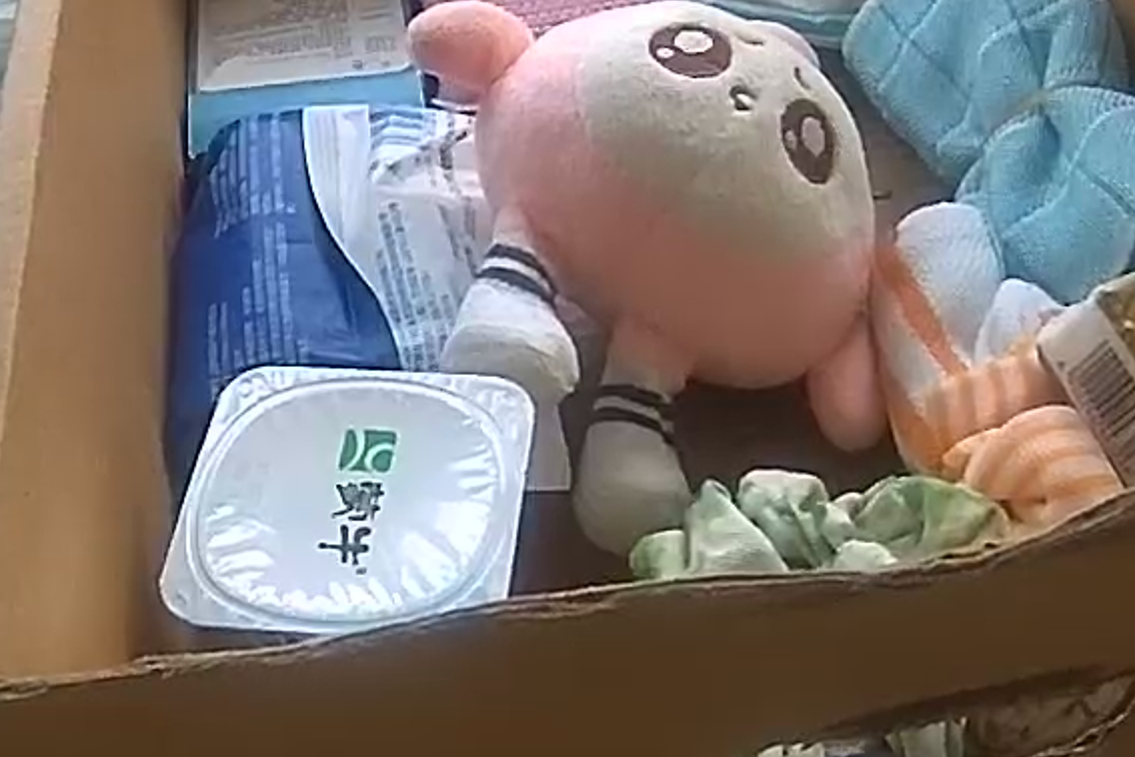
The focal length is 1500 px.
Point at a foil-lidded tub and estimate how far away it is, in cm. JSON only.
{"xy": [355, 509], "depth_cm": 26.6}
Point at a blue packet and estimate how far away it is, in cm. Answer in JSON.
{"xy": [275, 269], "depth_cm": 33.5}
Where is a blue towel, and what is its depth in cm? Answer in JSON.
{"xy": [1045, 109], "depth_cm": 32.7}
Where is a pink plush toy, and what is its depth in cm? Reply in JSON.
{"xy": [685, 199], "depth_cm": 29.7}
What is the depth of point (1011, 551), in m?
0.178
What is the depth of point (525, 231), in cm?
31.2
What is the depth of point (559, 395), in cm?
28.5
